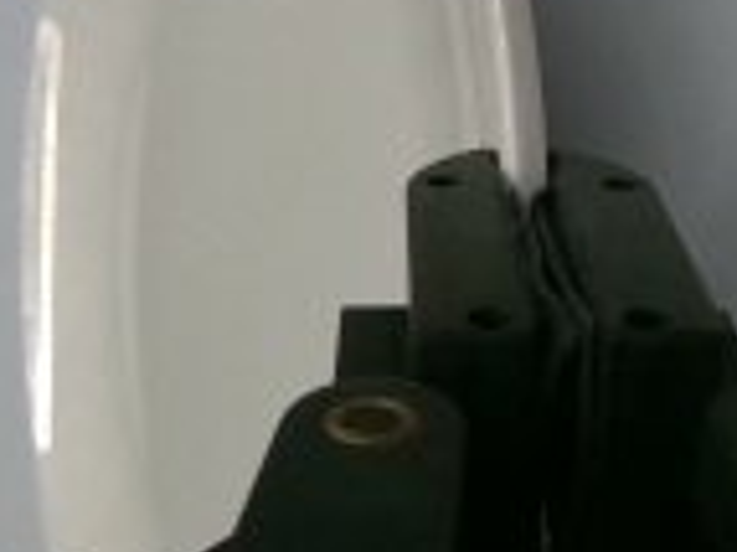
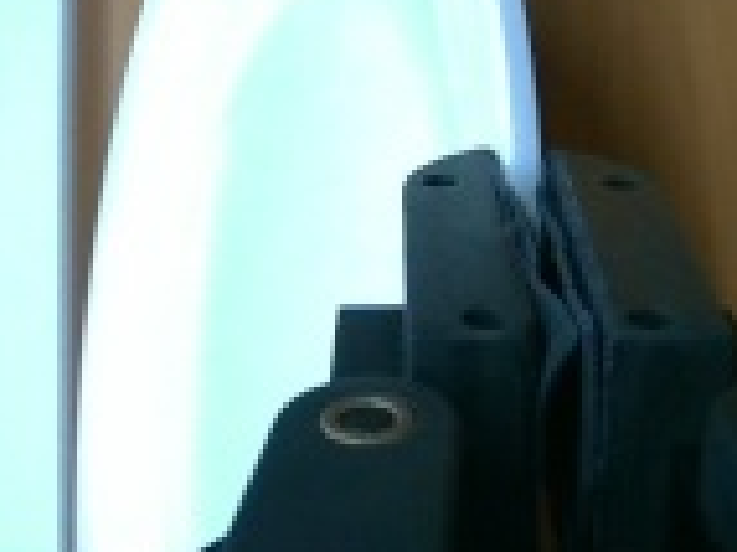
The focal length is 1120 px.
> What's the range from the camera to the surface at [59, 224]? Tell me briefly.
Close to 33.0 centimetres.
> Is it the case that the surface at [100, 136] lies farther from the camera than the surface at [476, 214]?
yes
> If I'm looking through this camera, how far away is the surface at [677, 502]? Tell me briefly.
I'd say 8.5 centimetres.
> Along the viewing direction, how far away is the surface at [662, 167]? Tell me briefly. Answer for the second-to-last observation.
Somewhere near 14.4 centimetres.
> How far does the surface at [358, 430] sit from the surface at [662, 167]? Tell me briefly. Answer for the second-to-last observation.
About 7.9 centimetres apart.
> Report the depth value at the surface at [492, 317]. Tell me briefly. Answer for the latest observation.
Its depth is about 9.1 centimetres.
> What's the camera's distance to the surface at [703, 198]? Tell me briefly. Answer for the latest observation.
About 15.8 centimetres from the camera.
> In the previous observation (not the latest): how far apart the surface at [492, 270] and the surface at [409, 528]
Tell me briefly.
Approximately 3.3 centimetres.
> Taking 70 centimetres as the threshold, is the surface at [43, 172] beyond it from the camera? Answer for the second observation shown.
no
